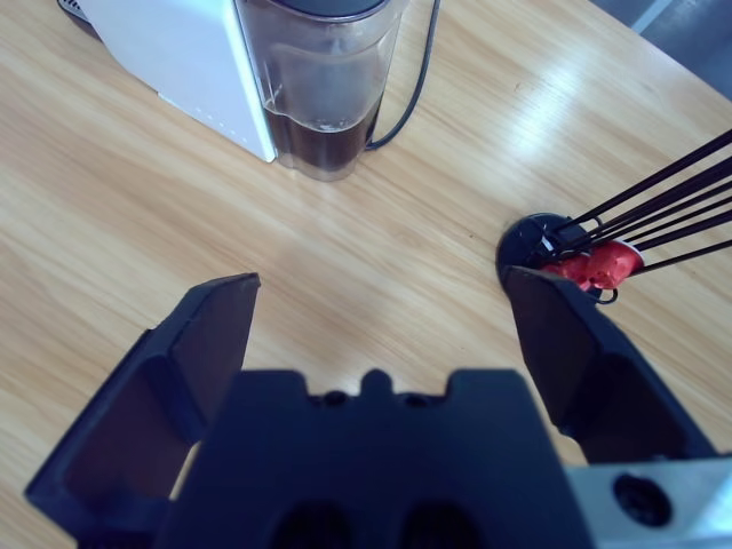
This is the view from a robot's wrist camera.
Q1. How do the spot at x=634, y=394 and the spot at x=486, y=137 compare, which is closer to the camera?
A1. The spot at x=634, y=394

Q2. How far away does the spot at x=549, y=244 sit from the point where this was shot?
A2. About 33.3 cm

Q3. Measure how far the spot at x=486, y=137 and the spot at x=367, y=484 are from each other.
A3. About 38.6 cm

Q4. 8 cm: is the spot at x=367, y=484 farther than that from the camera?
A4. No

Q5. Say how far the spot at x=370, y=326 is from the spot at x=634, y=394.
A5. About 24.2 cm

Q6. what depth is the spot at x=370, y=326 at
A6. About 30.6 cm

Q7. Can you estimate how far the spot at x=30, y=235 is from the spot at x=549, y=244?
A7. About 46.5 cm

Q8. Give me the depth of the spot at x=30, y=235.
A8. About 27.8 cm

